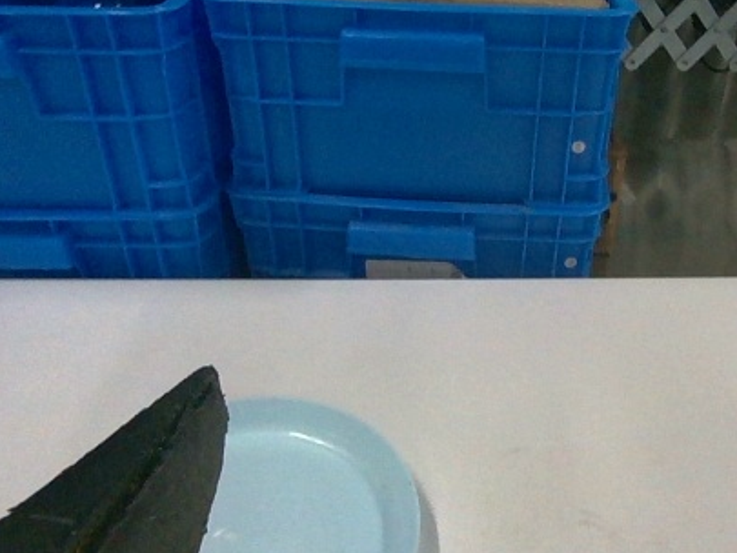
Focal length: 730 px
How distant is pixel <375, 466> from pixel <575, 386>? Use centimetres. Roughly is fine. 15
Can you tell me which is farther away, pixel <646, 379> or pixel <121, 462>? pixel <646, 379>
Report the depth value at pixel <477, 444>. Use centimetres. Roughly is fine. 43
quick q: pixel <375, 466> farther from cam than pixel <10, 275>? nope
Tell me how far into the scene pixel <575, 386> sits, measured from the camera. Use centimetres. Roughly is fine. 47
